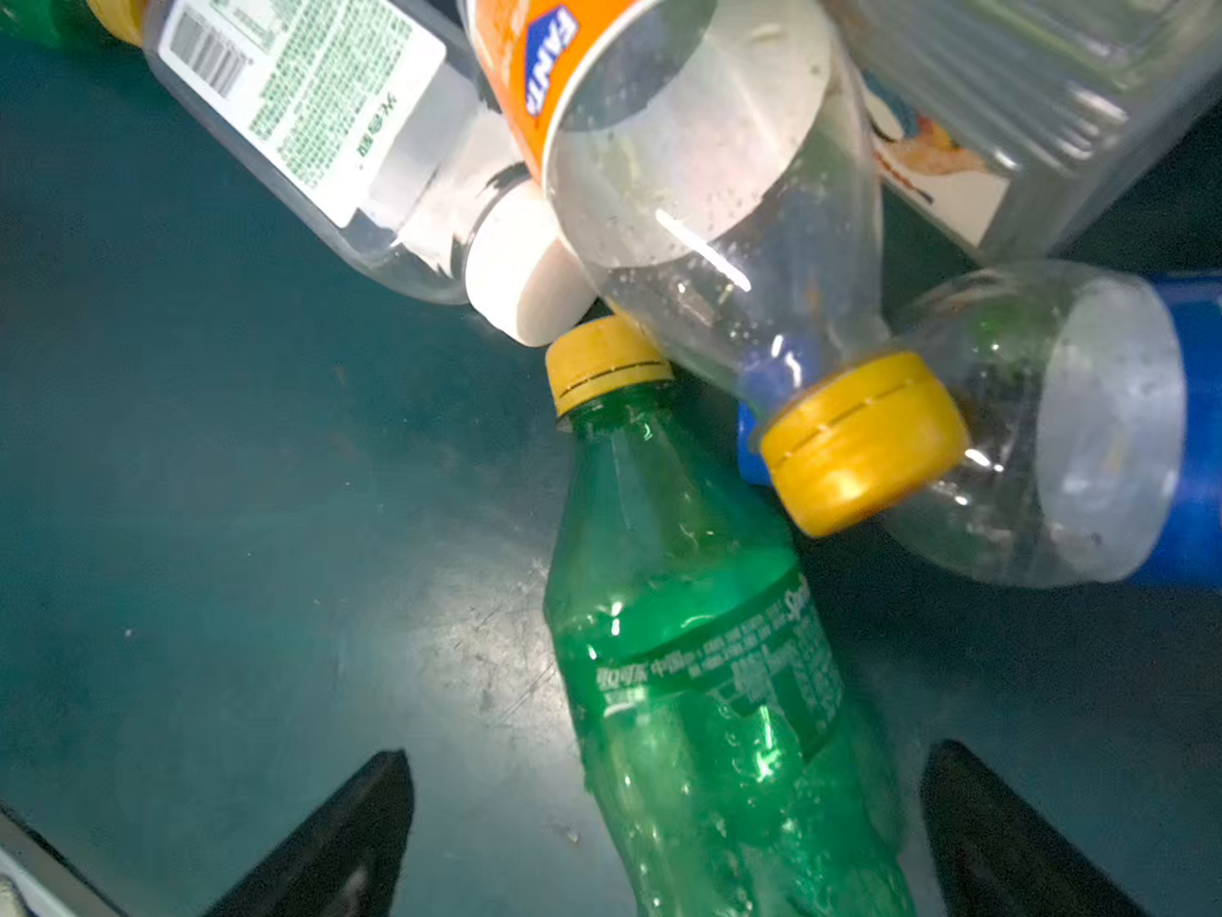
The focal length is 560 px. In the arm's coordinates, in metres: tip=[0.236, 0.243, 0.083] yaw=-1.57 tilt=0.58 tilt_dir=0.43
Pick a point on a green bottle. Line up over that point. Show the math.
Green bottle: pixel (682, 617)
Where the gripper would land: (664, 741)
Offset right in the picture ≈ 0.004 m
Offset up in the picture ≈ 0.023 m
Picture right, in the arm's axes = (cos(yaw), sin(yaw)) = (cos(-1.57), sin(-1.57)) = (0.001, -1.000)
Picture up, in the arm's axes = (-sin(yaw), cos(yaw)) = (1.000, 0.001)
Move = offset right · picture right + offset up · picture up = 0.004 · (0.001, -1.000) + 0.023 · (1.000, 0.001) = (0.023, -0.004) m
Goal = tip + move = (0.236, 0.243) + (0.023, -0.004) = (0.259, 0.239) m
Distance to move = √(0.023² + (-0.004)²) = 0.023 m
Lined up before the move (within 0.02 m)? 0.023 ≥ 0.02, so no
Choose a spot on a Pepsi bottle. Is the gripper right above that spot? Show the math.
Pepsi bottle: pixel (1207, 437)
Where the gripper would land: (664, 741)
Offset right in the picture ≈ 0.086 m
Offset up in the picture ≈ 0.052 m
Picture right, in the arm's axes = (cos(yaw), sin(yaw)) = (cos(-1.57), sin(-1.57)) = (0.001, -1.000)
Picture up, in the arm's axes = (-sin(yaw), cos(yaw)) = (1.000, 0.001)
Move = offset right · picture right + offset up · picture up = 0.086 · (0.001, -1.000) + 0.052 · (1.000, 0.001) = (0.052, -0.086) m
Goal = tip + move = (0.236, 0.243) + (0.052, -0.086) = (0.288, 0.157) m
Distance to move = √(0.052² + (-0.086)²) = 0.100 m
Lined up (within 0.02 m)? 0.100 ≥ 0.02, so no
